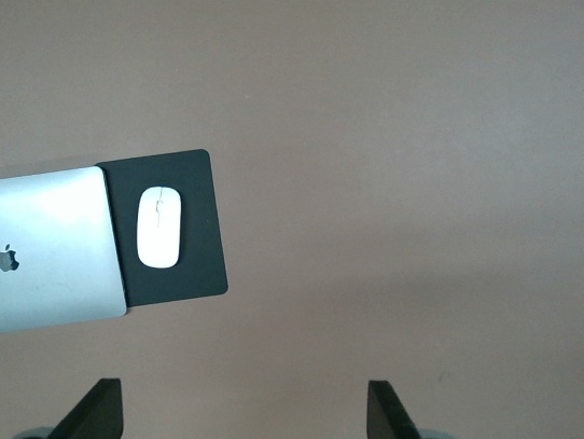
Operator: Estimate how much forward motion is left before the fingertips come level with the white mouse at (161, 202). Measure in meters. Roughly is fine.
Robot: 0.42 m
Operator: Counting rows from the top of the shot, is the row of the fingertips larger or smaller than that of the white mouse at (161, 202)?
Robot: larger
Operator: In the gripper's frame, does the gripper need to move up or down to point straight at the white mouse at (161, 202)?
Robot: up
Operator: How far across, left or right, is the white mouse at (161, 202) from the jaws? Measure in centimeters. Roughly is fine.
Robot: 14 cm to the left
